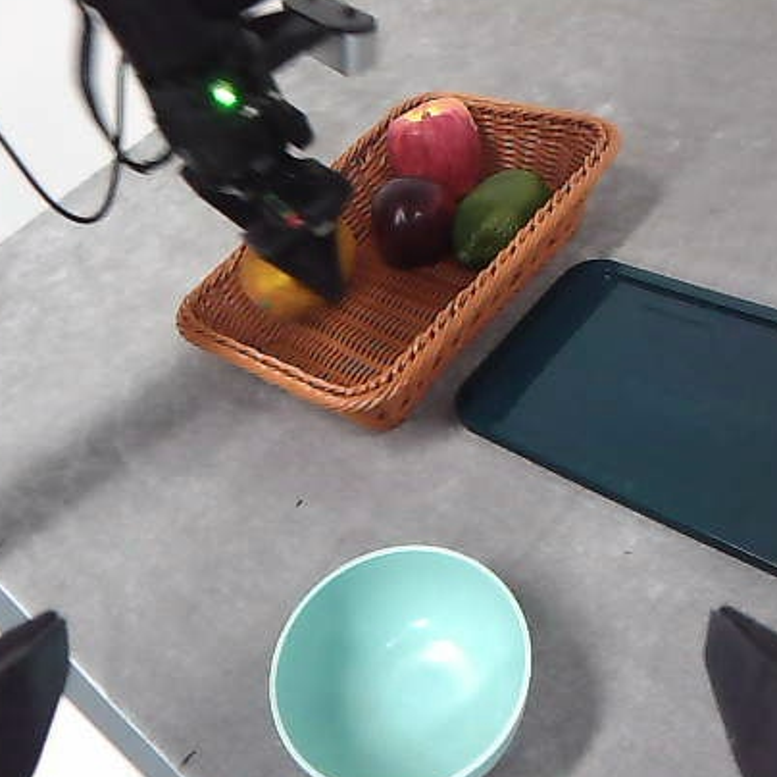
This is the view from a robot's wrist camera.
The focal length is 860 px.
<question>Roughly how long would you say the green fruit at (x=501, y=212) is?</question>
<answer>Approximately 7.5 cm</answer>
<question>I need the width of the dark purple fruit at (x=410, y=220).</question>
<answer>Approximately 5.6 cm</answer>
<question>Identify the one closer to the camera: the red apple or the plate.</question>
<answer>The plate</answer>
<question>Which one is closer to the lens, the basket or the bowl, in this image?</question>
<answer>The bowl</answer>
